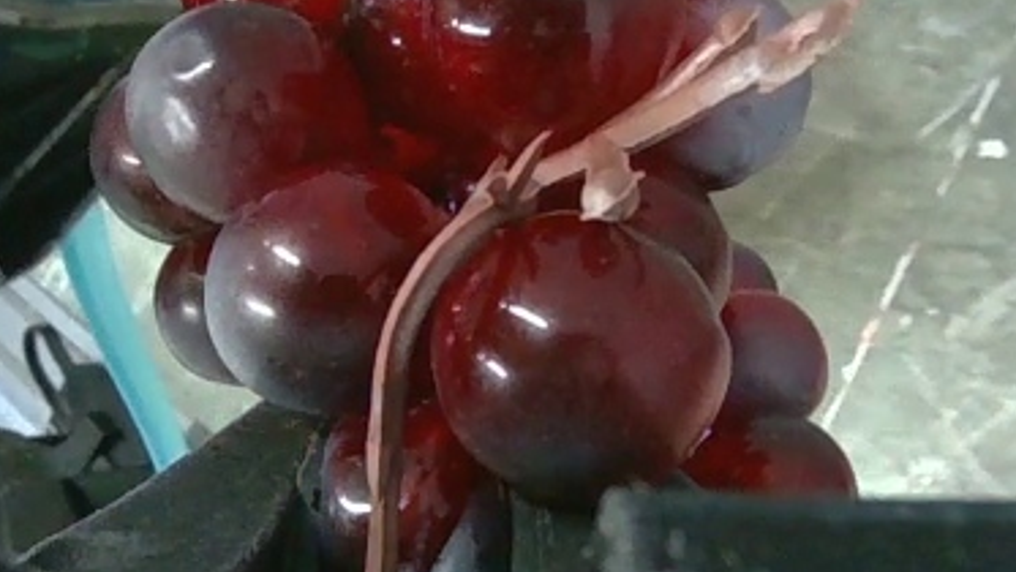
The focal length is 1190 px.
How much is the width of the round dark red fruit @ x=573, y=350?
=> Maybe 0.9 inches.
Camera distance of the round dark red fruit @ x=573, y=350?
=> Close to 3.4 inches.
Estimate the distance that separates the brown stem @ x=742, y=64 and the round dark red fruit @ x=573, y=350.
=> About 1.2 inches.
